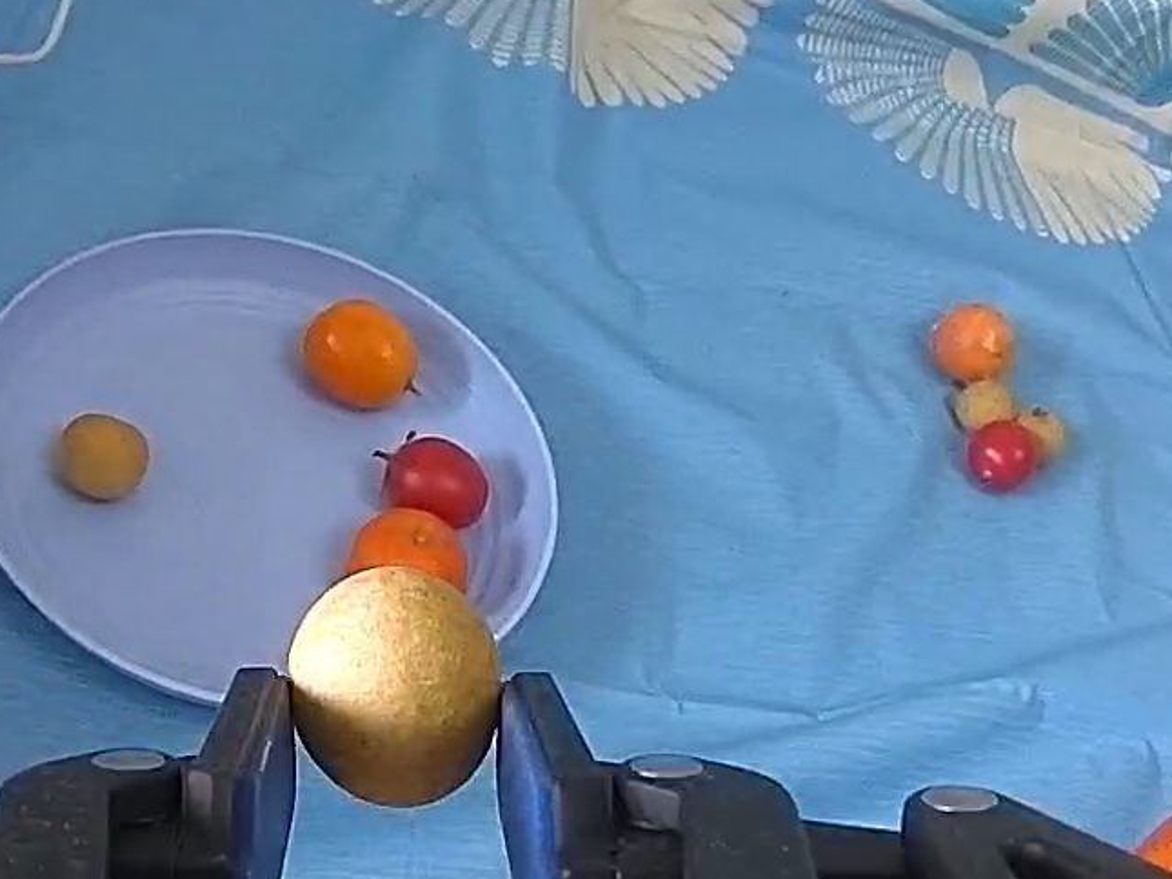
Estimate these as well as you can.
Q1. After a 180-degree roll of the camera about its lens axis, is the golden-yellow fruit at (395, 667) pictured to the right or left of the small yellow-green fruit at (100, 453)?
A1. left

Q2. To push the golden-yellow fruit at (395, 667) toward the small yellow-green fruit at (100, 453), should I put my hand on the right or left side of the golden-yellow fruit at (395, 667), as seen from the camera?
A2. right

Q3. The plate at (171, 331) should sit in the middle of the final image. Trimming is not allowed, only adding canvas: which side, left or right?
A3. left

